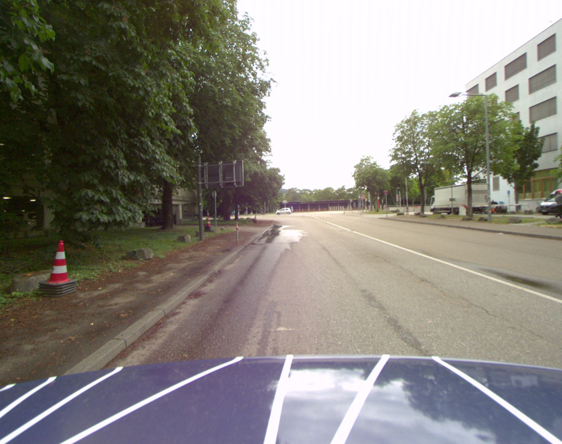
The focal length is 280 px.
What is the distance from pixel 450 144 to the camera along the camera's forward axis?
19965mm

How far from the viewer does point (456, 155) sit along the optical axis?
2116cm

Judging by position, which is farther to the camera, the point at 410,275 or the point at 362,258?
the point at 362,258

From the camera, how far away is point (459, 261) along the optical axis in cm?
813

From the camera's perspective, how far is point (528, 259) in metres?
7.94

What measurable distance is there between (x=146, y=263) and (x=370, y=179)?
4121 centimetres

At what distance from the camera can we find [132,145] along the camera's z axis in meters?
8.09

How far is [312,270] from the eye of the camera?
7850 millimetres

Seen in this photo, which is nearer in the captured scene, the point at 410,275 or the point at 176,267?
the point at 410,275

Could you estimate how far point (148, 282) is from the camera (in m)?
6.73

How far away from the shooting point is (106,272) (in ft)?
24.5

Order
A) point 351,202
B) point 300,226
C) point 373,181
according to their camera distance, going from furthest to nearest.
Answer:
point 351,202 > point 373,181 > point 300,226

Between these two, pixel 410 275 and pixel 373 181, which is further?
pixel 373 181

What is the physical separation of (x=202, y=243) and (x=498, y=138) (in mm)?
20990

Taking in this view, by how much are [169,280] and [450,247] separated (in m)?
9.78

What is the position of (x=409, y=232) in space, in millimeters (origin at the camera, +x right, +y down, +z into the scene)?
(7521, 608, 16408)

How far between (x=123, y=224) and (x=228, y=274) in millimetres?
2916

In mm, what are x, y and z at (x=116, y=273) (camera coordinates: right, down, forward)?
(-4206, 1302, 7463)

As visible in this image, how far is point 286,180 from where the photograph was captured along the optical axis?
1318 inches

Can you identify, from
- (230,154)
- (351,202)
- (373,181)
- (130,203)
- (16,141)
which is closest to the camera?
(16,141)

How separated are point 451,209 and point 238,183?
30.1 metres

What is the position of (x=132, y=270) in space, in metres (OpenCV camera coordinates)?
(-3.99, 1.30, 7.84)

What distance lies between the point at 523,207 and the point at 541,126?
9.78 m
